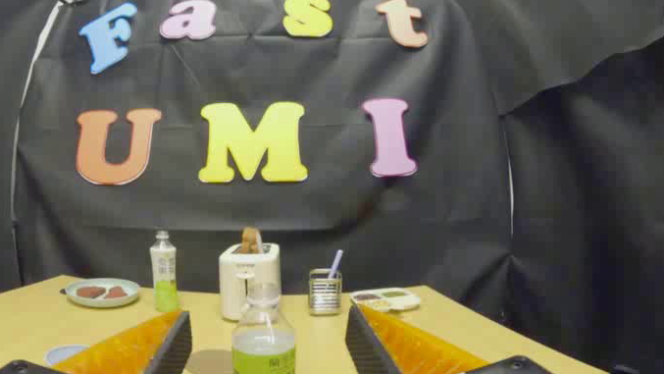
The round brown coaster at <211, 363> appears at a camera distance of 0.383 m.
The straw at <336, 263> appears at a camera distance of 0.712 m.
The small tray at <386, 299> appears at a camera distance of 0.700 m.
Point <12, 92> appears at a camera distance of 0.678 m.
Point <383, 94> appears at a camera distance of 1.030 m.
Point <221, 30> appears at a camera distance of 0.984 m.
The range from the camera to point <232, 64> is 0.975 m.
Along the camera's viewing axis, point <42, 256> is 0.736 m out.
